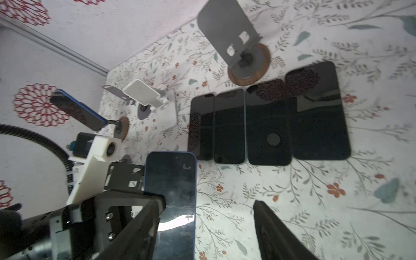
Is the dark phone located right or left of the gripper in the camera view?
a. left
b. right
b.
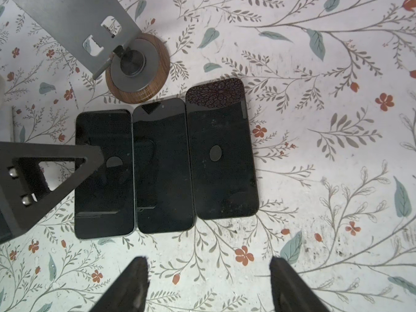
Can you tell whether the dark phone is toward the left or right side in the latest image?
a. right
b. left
b.
